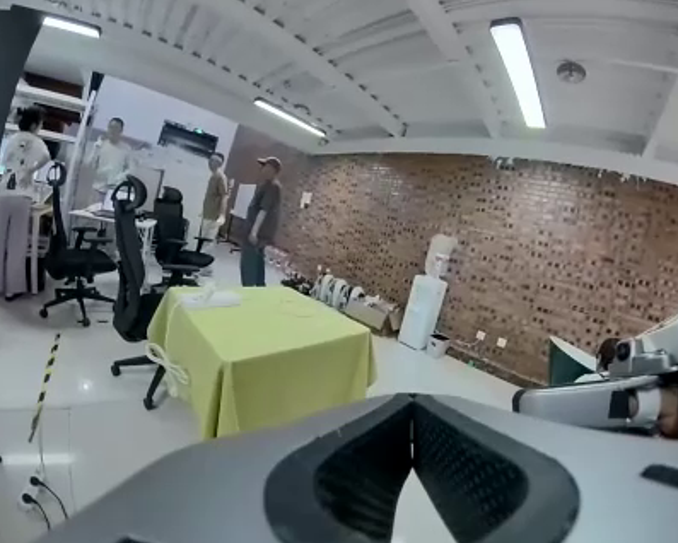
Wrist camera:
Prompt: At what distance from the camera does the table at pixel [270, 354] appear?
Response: 0.72m

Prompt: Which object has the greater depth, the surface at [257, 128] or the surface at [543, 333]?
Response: The surface at [257, 128]

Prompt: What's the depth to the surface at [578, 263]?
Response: 1.79m

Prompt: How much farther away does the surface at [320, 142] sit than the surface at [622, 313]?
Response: 3.39m

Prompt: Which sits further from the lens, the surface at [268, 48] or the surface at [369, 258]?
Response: The surface at [369, 258]

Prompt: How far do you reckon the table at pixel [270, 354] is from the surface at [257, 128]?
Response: 4.53m

